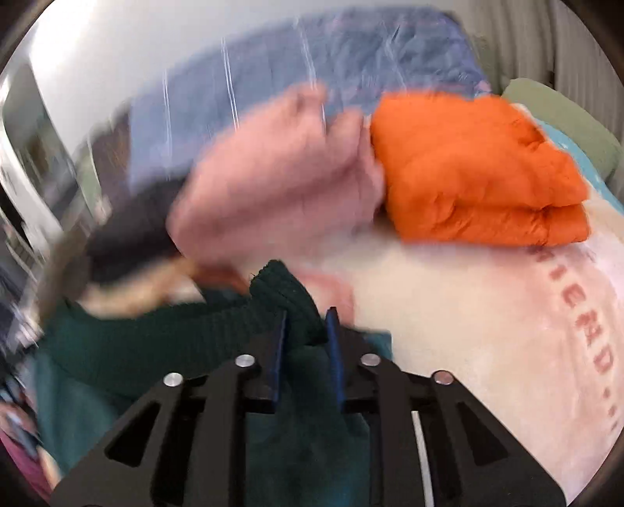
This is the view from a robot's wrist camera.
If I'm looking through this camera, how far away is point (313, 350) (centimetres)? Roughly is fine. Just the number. 11
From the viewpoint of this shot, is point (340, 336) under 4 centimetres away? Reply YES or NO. NO
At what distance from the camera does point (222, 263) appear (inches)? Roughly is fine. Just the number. 9
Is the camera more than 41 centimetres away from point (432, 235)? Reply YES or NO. NO
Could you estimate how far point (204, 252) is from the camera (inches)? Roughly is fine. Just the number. 9
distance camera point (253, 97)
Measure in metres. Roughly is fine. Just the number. 0.73
